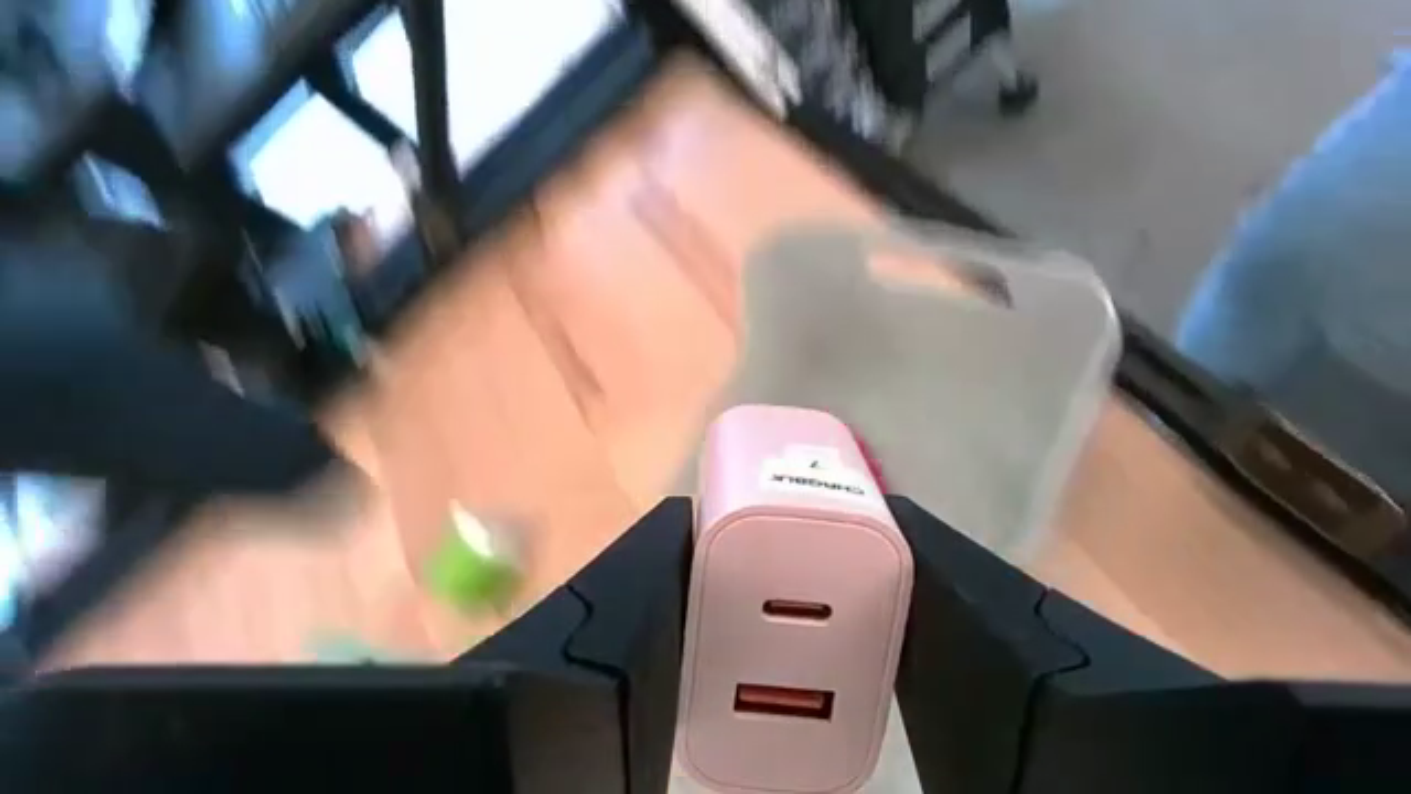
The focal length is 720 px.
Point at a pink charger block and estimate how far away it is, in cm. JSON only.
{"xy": [801, 565], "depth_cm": 8.5}
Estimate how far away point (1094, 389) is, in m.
0.203
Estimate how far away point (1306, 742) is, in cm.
3.6
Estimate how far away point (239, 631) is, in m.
0.472
